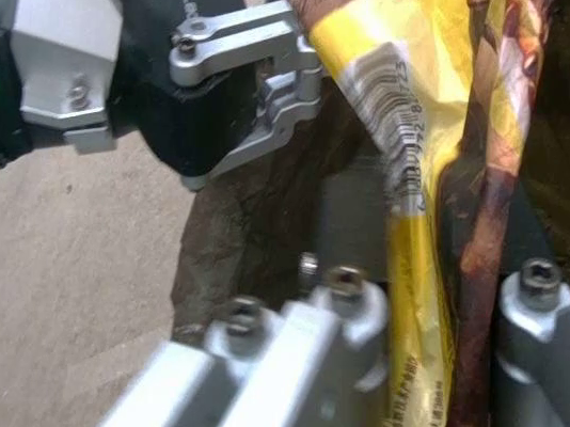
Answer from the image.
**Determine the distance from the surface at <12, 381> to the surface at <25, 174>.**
about 0.499 metres

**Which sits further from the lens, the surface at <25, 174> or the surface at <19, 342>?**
the surface at <25, 174>

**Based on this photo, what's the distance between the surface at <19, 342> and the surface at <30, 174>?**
about 0.421 metres

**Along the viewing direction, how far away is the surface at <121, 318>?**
about 0.895 metres

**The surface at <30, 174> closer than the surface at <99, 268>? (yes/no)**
no

